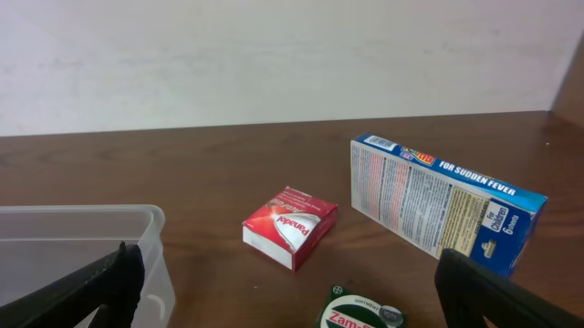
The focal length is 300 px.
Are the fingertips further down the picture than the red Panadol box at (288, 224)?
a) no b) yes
b) yes
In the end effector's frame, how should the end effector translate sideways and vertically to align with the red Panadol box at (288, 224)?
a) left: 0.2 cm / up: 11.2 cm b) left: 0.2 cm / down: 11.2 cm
b) left: 0.2 cm / down: 11.2 cm
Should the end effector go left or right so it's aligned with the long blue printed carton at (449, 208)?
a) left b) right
b) right
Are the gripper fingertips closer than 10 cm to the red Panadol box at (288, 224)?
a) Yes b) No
b) No
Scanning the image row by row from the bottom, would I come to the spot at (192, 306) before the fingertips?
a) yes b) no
a) yes
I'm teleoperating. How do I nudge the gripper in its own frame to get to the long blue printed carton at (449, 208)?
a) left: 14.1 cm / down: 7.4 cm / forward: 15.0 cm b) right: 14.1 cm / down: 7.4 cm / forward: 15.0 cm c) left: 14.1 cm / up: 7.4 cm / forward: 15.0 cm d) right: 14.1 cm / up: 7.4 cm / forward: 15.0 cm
b) right: 14.1 cm / down: 7.4 cm / forward: 15.0 cm
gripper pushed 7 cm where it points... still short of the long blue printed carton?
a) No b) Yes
b) Yes
